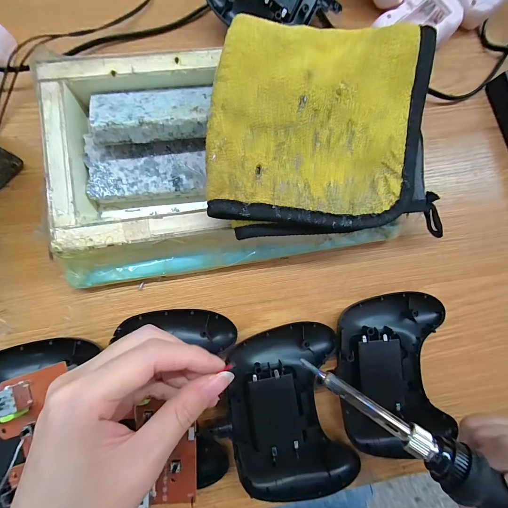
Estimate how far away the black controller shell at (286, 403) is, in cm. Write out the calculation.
Edges: (271, 329), (306, 500)
Physical size: about 13.6 cm
Size in the image = sqrt((306 - 271)^2 + (500 - 329)^2) = 175 px
Focal length: about 270 px
Distance = focal length * physical size / size in the image = 270 * 13.6 / 175 = 21.0 cm
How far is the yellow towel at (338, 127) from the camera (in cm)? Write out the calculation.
Edges: (205, 136), (422, 136)
Physical size: about 14.4 cm
Size in the image = 422 - 205 = 217 px
Distance = focal length * physical size / size in the image = 270 * 14.4 / 217 = 17.9 cm
